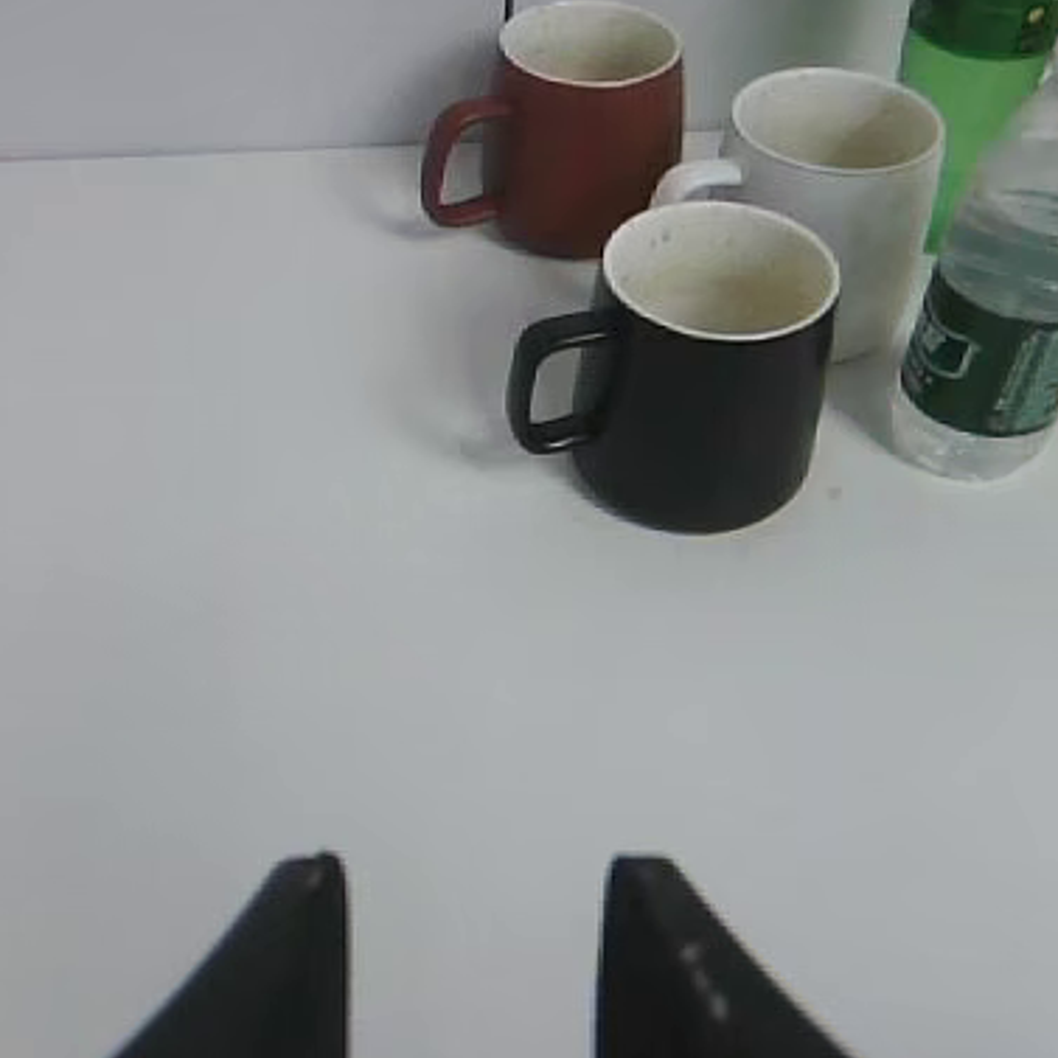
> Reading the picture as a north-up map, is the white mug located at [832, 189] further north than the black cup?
yes
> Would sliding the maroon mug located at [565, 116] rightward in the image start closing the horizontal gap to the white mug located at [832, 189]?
yes
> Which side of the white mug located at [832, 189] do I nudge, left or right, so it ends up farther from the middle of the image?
left
